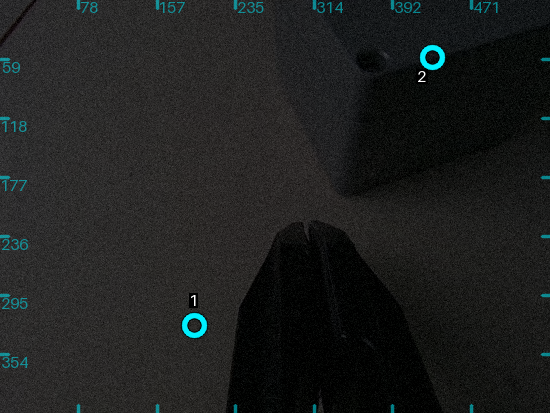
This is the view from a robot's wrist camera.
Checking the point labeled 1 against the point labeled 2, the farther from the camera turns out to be the point labeled 1.
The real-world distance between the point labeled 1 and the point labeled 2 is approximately 3.9 inches.
